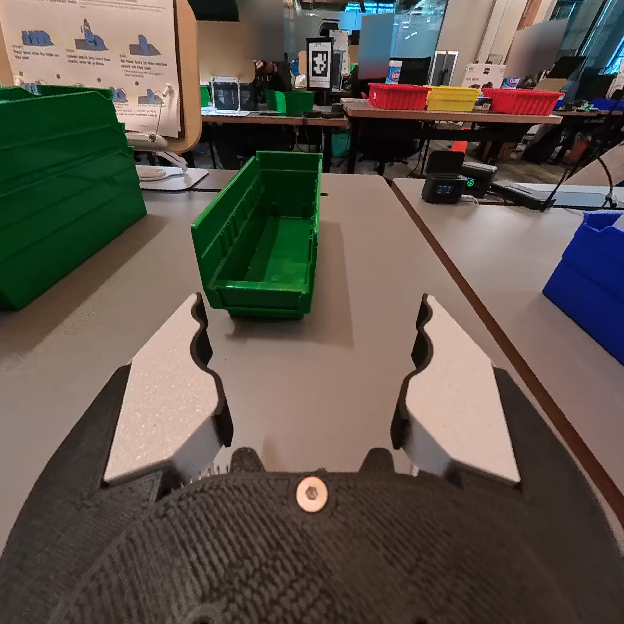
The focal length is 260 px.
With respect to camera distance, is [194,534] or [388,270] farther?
[388,270]

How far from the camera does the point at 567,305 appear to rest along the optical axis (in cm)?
30.9

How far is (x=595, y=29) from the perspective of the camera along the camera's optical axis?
4141 millimetres

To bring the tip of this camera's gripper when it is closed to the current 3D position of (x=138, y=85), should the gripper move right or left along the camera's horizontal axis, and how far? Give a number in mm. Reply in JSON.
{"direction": "left", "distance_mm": 300}

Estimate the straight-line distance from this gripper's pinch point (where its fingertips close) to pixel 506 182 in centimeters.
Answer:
74.1

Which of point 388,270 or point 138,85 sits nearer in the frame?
point 388,270

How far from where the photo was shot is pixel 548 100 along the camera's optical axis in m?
1.463

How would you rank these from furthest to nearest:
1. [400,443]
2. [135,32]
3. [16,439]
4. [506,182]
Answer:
[506,182]
[135,32]
[16,439]
[400,443]

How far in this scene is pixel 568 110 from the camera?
3.451m

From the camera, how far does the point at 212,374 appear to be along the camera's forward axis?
81mm

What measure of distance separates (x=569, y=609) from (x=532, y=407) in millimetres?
42

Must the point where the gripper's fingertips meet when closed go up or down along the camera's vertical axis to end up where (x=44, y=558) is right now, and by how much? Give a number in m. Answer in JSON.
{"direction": "down", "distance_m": 0.057}

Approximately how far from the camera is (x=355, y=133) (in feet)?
5.580

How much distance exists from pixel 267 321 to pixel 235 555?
0.242 m

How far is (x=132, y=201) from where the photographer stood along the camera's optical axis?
0.425m

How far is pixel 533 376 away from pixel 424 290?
13.9 cm

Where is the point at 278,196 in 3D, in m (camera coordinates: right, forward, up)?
(-0.059, 0.452, 0.199)

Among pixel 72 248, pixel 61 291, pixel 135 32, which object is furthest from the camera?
pixel 135 32

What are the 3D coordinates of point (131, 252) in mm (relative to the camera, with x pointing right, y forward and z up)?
(-258, 373, 85)

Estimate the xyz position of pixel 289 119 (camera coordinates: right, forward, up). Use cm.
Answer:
(-12.8, 148.4, 109.2)

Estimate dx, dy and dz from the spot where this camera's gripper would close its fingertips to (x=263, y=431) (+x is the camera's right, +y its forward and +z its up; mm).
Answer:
(-36, 41, -103)

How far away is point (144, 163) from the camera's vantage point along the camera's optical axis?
3.410 feet

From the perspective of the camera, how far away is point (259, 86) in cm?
167.8

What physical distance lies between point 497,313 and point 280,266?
272mm

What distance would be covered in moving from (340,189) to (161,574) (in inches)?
25.83

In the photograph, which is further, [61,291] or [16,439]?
[61,291]
